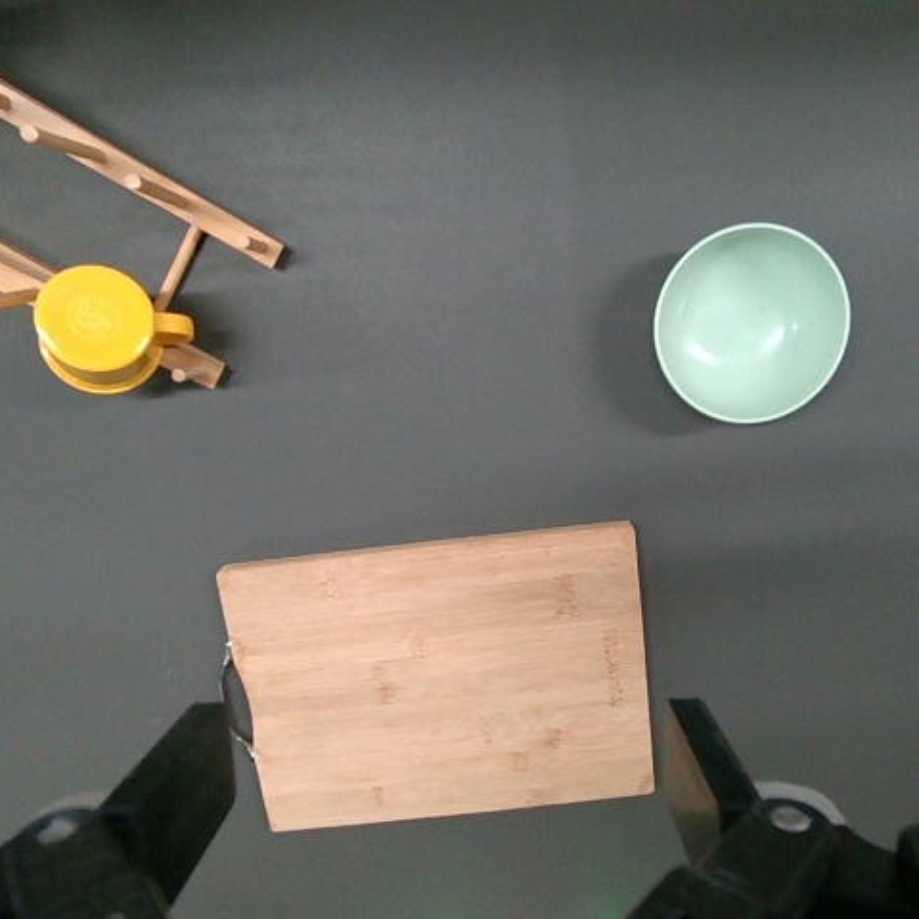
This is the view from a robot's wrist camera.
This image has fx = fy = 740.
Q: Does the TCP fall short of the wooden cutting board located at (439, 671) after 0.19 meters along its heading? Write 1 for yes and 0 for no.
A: 1
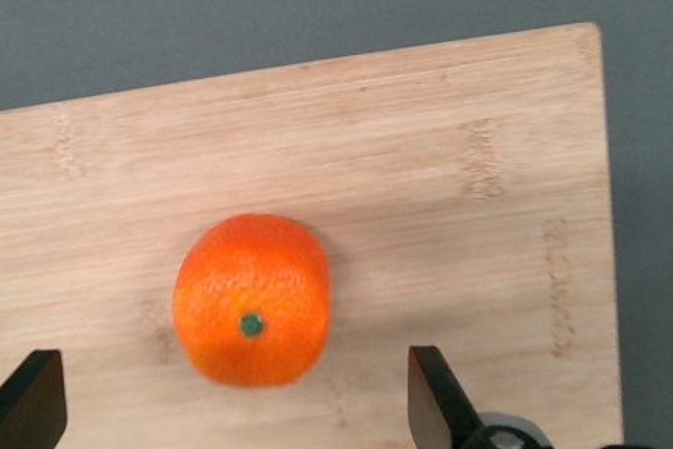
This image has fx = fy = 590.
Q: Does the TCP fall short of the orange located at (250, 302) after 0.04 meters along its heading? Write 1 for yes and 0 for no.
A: 1
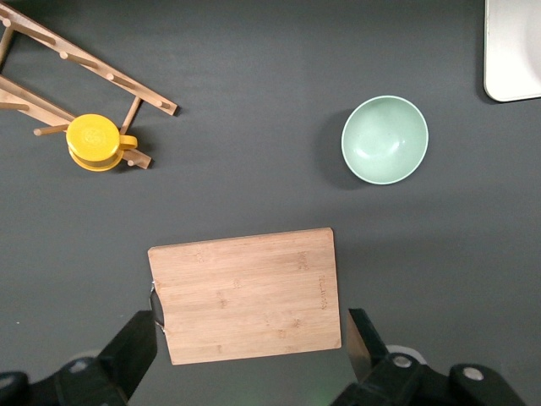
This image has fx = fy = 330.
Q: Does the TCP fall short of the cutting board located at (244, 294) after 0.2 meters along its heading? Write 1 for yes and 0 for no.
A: 1
